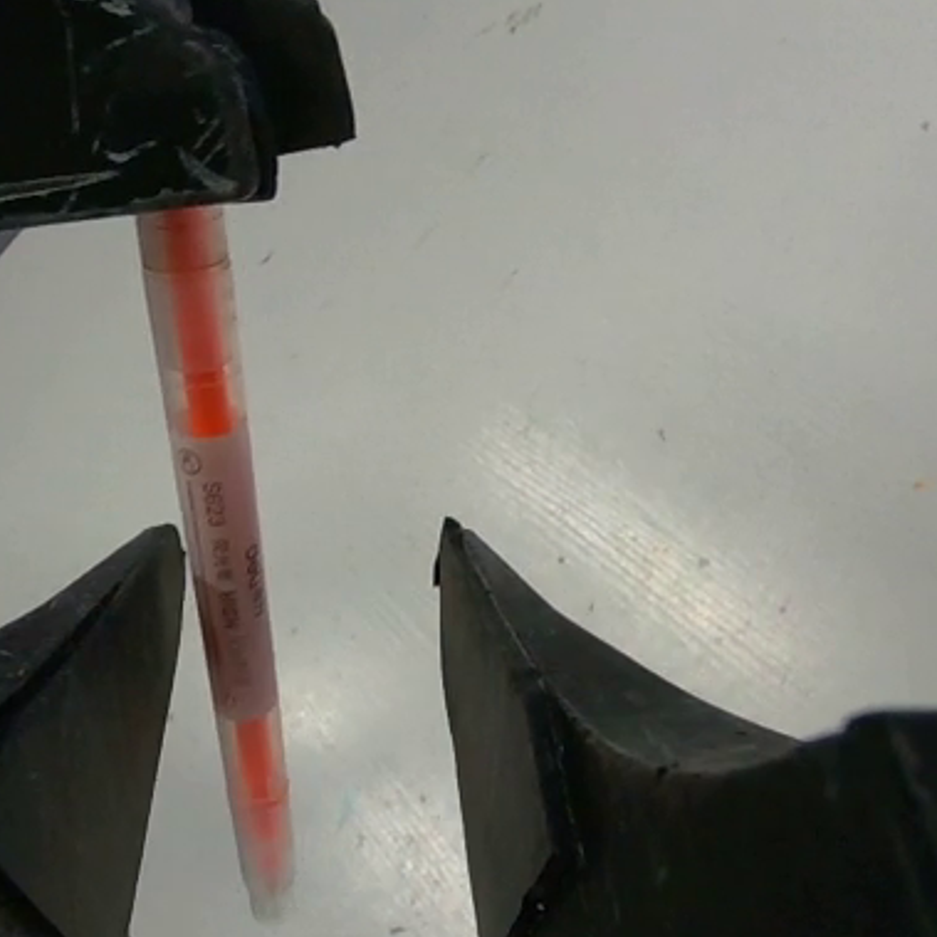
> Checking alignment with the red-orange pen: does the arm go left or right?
Left.
